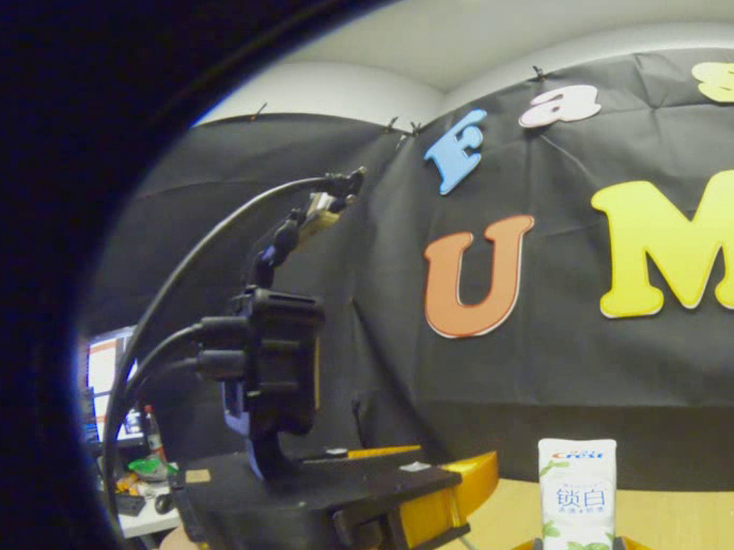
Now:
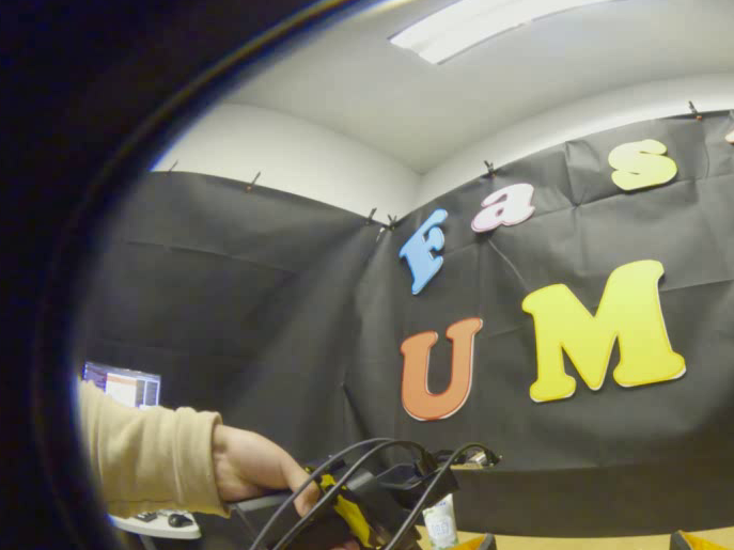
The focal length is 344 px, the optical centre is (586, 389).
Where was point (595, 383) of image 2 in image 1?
[690, 300]
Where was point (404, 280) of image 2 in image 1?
[430, 181]
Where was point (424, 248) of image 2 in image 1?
[457, 147]
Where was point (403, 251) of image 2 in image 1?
[429, 153]
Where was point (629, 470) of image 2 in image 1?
[727, 412]
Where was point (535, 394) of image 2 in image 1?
[608, 308]
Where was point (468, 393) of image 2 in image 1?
[514, 304]
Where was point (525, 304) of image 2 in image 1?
[595, 201]
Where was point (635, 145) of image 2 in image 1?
[721, 65]
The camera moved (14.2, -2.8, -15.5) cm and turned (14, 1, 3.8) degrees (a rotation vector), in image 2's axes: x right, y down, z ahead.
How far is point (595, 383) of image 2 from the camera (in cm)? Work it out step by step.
Match in image 1: (690, 300)
Lens distortion: too large to triangulate
Depth by eye ≈ 73.7 cm
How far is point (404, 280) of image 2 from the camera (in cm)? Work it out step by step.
Match in image 1: (430, 181)
Lens distortion: too large to triangulate
Depth by eye ≈ 112.6 cm
